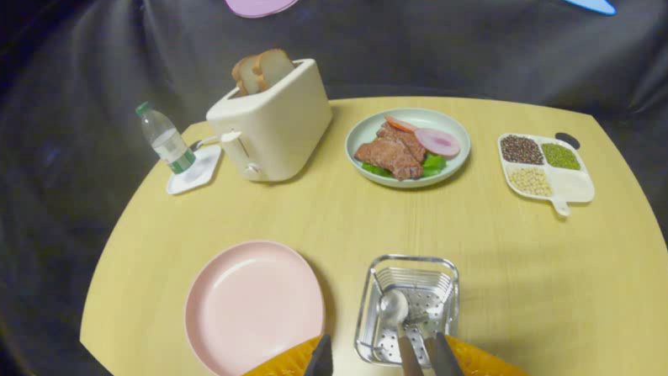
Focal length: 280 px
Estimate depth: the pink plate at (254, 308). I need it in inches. Approximately 12 inches
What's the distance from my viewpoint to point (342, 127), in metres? Approximately 0.56 metres
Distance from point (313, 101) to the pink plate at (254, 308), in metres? Approximately 0.40 metres
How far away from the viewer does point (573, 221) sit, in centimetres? Approximately 28 centimetres
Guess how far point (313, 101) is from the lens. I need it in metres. Approximately 0.49 metres
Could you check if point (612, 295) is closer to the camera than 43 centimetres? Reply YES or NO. YES
